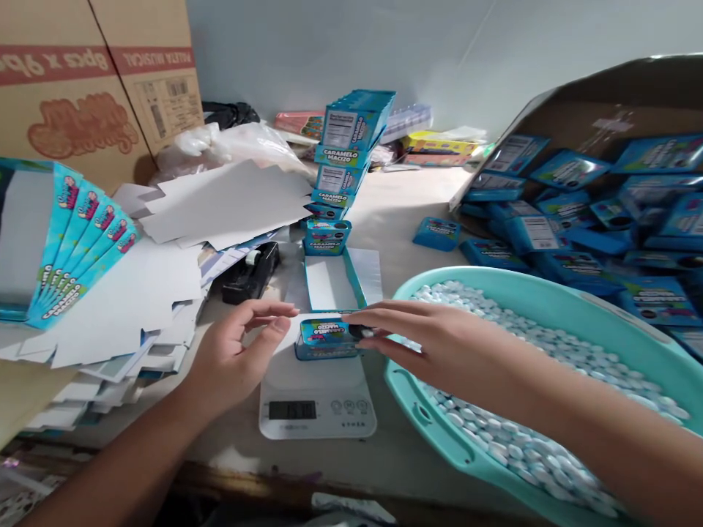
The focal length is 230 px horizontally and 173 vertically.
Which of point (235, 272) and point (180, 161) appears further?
point (180, 161)

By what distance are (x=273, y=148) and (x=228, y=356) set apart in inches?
23.30

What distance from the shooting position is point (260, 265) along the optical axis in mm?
353

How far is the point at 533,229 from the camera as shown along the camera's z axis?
0.56 metres

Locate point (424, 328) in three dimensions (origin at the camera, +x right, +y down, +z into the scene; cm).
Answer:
(4.5, 5.7, 17.1)

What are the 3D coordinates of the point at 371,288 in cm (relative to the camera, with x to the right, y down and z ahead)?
(3.2, 6.2, 45.1)

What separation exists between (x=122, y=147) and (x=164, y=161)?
3.94 inches

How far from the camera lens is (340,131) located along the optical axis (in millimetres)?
360

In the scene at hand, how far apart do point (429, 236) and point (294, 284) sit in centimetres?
33.8

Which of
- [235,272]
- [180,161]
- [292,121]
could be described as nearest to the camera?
[235,272]

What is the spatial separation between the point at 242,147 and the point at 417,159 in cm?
64.0

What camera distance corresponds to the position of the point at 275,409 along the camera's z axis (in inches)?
9.98

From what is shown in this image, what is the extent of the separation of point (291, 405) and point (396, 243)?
44.8 cm

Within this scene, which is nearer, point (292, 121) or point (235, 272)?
point (235, 272)

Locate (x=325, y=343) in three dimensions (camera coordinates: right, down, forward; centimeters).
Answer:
(-2.6, 10.4, 23.0)

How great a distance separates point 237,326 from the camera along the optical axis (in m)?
0.18

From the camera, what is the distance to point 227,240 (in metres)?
0.35

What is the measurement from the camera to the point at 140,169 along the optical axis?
1.260 feet

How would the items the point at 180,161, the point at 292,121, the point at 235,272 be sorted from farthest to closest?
the point at 292,121 → the point at 180,161 → the point at 235,272

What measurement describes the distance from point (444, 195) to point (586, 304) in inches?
21.41

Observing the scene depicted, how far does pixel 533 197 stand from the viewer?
702 millimetres

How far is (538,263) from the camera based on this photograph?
55.0 centimetres
